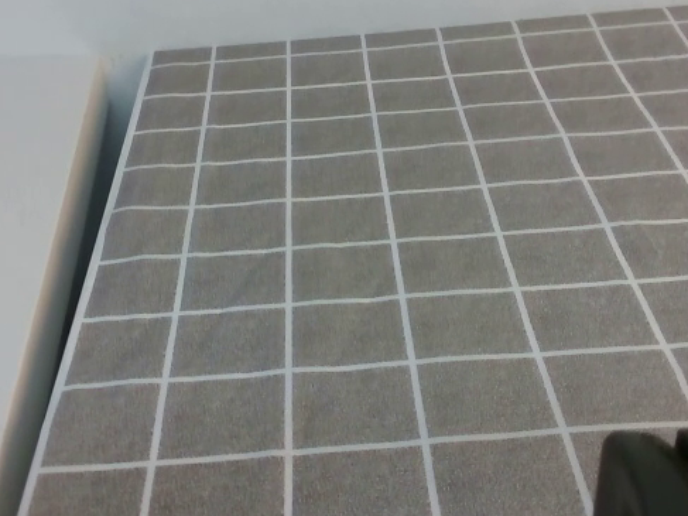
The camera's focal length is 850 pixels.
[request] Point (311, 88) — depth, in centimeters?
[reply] The distance from the camera to point (311, 88) is 54.2 cm.
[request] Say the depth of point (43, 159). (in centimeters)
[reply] Seen from the camera, point (43, 159) lies at a depth of 49.0 cm.
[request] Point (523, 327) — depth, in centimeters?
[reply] Point (523, 327) is at a depth of 36.2 cm.
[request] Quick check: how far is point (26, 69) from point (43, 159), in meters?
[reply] Point (26, 69) and point (43, 159) sit about 0.124 m from each other.
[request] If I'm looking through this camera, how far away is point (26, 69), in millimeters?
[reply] From the lens, point (26, 69) is about 582 mm away.
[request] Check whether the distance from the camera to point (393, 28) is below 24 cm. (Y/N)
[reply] N
